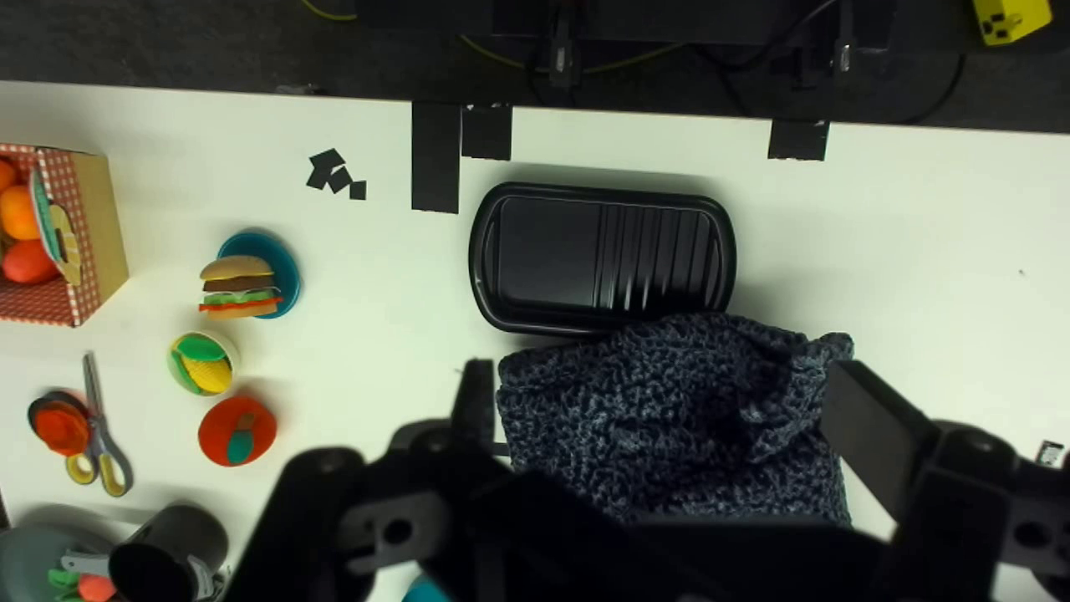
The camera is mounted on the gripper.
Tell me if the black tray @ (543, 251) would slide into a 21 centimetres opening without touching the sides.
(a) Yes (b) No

a

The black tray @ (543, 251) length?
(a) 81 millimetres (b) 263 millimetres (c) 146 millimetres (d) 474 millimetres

b

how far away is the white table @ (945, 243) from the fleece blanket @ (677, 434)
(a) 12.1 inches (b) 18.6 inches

a

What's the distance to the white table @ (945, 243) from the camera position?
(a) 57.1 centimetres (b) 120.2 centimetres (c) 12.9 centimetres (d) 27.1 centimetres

a

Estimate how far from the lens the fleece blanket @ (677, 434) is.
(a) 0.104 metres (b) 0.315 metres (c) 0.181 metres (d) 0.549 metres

d

